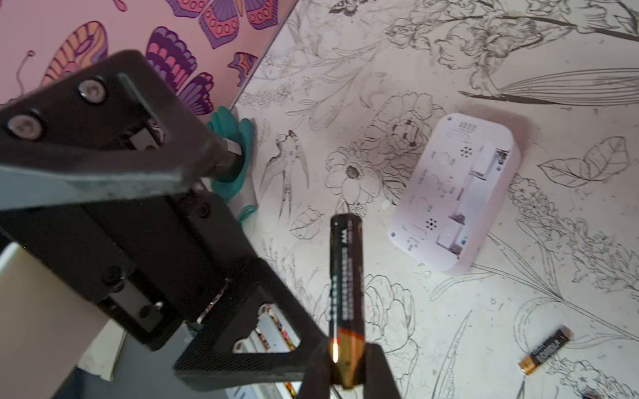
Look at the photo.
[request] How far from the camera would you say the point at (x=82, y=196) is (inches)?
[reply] 3.7 in.
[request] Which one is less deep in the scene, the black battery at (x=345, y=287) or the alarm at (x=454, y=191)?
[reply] The black battery.
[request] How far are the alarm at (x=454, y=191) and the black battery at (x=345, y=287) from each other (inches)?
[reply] 9.1 in.
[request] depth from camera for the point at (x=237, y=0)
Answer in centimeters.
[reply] 62.8 cm.
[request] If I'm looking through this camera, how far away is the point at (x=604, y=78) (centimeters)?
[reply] 27.3 cm.
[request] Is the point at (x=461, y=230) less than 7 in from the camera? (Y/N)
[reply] N.
